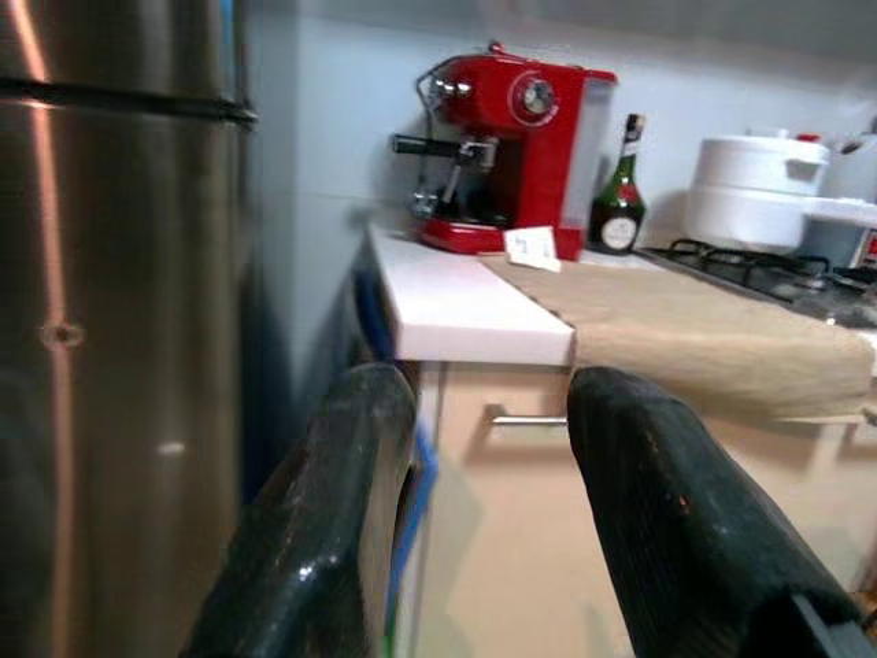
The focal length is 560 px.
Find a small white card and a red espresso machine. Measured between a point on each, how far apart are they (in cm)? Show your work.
Small white card: pixel (533, 250), depth ~ 82.1 cm
Red espresso machine: pixel (507, 166), depth ~ 84.0 cm
Gap in the image plane ~ 13.4 cm
Depth gap = 84.0 - 82.1 = 1.9 cm
Straight-line distance = sqrt(gap in the image plane**2 + depth gap**2) = sqrt(13.4**2 + 1.9**2) = 13.5 cm
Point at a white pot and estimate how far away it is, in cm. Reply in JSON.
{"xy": [752, 185], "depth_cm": 84.9}
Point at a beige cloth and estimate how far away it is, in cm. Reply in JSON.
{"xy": [672, 321], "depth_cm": 56.5}
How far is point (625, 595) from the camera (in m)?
0.075
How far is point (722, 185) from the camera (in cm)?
87.1
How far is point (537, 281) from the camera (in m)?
0.685
